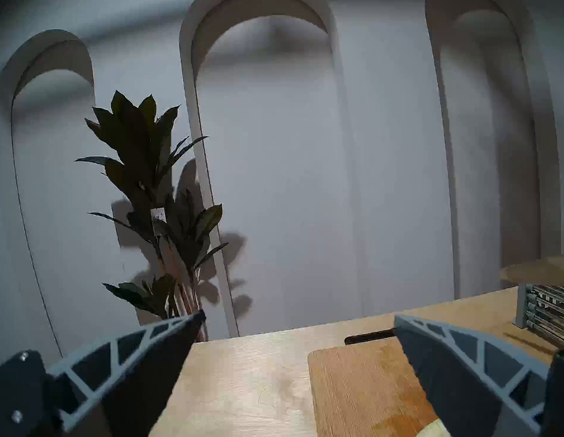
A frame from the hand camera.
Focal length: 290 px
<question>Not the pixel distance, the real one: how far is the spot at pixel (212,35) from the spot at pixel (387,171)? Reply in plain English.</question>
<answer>approx 124 centimetres</answer>
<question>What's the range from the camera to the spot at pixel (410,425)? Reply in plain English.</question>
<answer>I'd say 26 centimetres.</answer>
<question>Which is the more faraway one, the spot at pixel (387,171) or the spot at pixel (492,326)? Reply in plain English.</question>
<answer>The farther one is the spot at pixel (387,171).</answer>
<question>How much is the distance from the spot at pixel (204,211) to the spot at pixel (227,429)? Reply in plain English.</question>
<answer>Estimated: 120 centimetres.</answer>
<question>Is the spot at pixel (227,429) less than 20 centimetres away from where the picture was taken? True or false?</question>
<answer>False</answer>
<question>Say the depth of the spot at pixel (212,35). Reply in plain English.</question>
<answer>I'd say 159 centimetres.</answer>
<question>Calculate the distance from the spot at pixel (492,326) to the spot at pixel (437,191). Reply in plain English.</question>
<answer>Around 119 centimetres, point to point.</answer>
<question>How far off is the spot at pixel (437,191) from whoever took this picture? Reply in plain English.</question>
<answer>About 147 centimetres from the camera.</answer>
